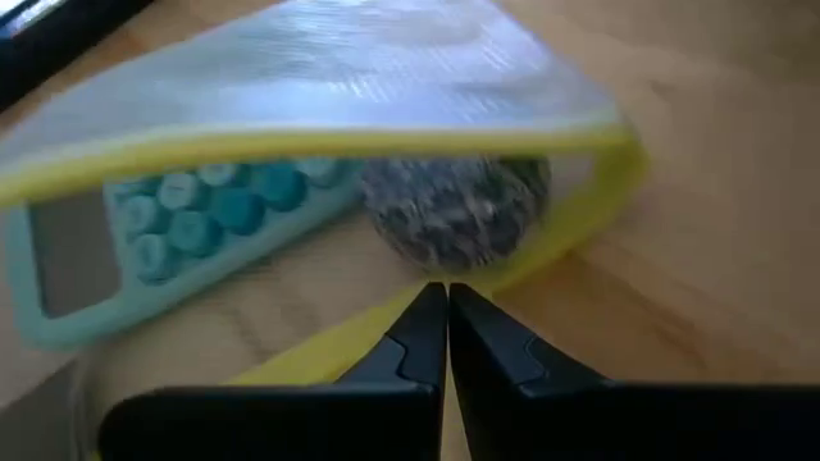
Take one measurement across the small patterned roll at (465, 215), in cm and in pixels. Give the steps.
Real span ≈ 5.4 cm
Endpoints: (370, 215), (543, 215)
Apparent span = 543 - 370 = 173 px
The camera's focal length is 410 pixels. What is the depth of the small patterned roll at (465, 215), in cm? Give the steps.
Depth = focal length × real span / apparent span = 410 × 5.4 / 173 = 12.8 cm
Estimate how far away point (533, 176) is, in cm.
12.1
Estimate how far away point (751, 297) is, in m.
0.12
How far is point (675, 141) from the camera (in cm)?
14.9
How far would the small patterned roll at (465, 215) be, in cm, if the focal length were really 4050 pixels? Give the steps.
Depth = focal length × real span / apparent span = 4050 × 5.4 / 173 = 126.4 cm
